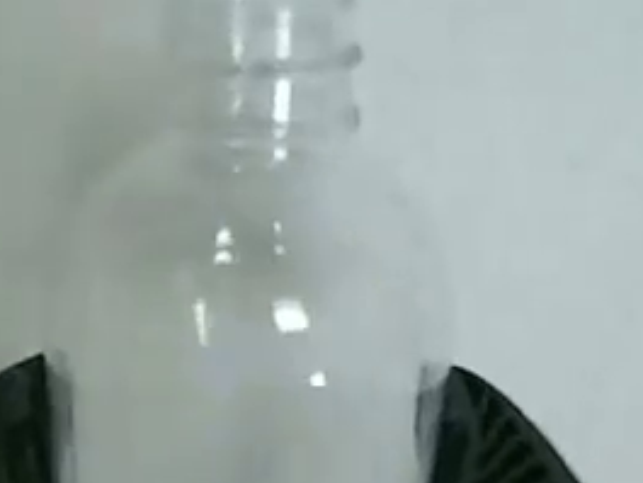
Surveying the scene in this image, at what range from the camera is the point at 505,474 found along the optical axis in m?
0.113

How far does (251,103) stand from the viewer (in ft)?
0.459

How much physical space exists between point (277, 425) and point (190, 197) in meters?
0.032

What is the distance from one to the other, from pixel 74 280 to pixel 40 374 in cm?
1.6

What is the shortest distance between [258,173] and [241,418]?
3.2 centimetres

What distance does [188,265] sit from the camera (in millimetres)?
139

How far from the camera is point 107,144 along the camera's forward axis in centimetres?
14.2

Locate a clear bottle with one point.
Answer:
[251, 243]

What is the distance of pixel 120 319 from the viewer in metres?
0.140

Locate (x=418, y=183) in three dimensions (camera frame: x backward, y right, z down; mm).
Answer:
(-148, 13, -8)

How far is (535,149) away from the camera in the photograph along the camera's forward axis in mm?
149

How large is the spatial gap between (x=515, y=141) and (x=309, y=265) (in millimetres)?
33

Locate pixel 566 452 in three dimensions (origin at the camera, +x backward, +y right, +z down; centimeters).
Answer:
(-16.8, 3.8, 3.2)

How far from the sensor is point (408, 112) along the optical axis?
0.145 metres

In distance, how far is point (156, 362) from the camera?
13.9 cm
